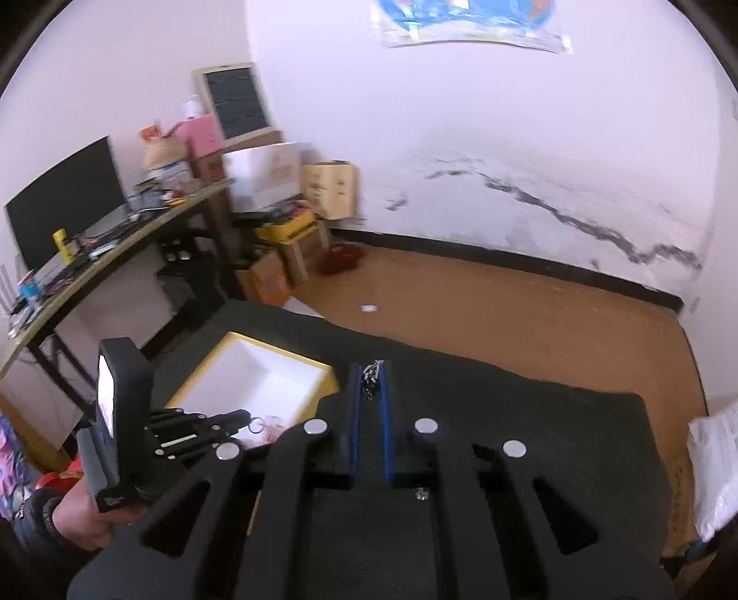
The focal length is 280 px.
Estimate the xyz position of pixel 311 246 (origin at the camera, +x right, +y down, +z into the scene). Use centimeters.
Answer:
(-34.5, -33.0, 160.5)

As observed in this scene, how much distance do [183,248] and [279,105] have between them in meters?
1.140

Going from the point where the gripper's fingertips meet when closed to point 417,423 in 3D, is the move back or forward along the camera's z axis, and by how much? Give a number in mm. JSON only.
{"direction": "back", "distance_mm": 51}

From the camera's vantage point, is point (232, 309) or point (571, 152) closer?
point (232, 309)

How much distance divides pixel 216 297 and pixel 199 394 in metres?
0.901

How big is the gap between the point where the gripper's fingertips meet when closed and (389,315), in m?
1.221

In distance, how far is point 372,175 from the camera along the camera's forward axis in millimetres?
1553

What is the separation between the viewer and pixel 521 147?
3.546ft

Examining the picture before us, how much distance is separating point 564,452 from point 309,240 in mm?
1530

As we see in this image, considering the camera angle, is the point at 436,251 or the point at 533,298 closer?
the point at 533,298

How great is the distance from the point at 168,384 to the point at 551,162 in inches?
68.26

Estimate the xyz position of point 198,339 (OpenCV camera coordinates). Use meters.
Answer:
(-0.491, 0.106, 0.692)

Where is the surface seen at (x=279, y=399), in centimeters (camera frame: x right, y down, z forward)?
(-18.3, 19.3, 52.3)

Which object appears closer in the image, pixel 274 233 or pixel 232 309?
pixel 232 309

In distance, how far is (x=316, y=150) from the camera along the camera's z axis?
158.6 cm

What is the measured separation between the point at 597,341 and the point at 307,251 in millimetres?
1629

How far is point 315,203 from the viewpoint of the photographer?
164.6 cm

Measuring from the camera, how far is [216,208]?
1.282 metres

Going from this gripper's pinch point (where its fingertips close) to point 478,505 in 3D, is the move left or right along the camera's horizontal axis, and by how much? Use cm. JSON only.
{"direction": "right", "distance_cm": 2.2}

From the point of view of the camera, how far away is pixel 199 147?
3.624ft

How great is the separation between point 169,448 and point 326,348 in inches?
18.17

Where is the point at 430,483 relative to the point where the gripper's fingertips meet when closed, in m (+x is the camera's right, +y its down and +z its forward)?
(0.015, 0.012, -0.066)

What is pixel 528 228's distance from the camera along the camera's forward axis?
4.318 feet

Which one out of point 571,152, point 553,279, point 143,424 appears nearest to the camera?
point 143,424

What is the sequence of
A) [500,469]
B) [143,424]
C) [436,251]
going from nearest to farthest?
[500,469] → [143,424] → [436,251]

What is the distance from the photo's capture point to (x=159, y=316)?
4.182 feet

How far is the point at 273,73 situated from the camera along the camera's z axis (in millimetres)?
1296
